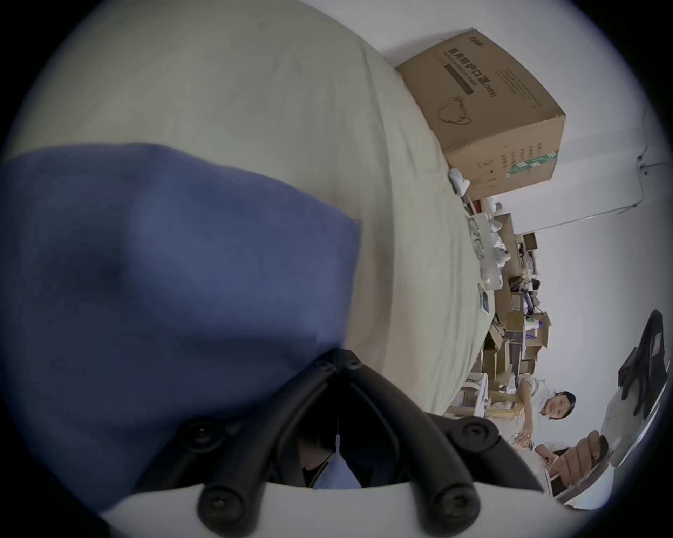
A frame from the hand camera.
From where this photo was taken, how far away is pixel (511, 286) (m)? around 1.161 m
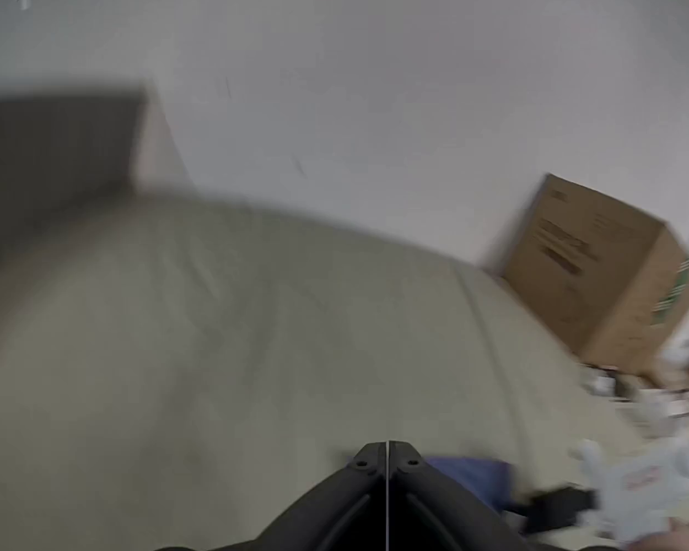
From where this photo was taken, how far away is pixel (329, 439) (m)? around 0.309 m
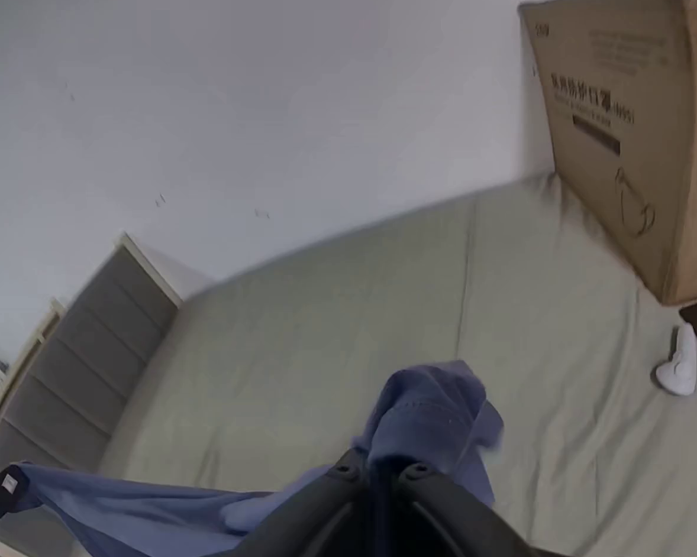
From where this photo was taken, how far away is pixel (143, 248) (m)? around 1.224 m
